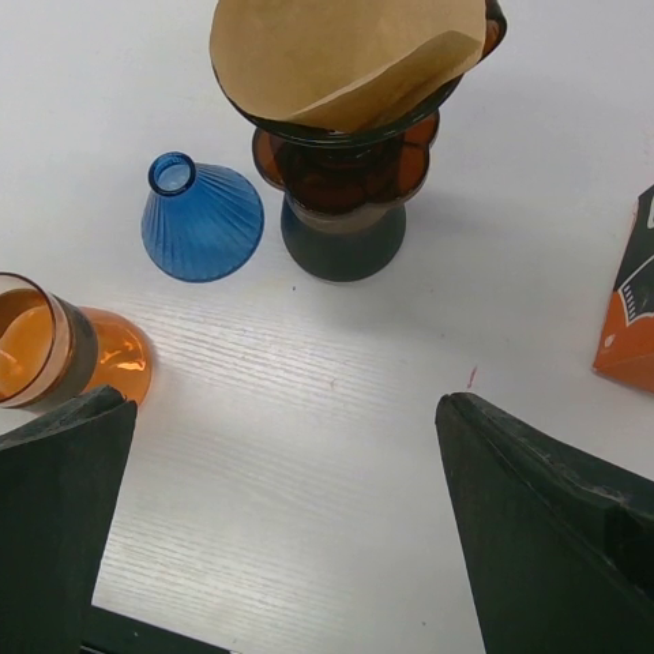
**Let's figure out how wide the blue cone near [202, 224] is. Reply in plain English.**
Best guess: 9.0 cm.

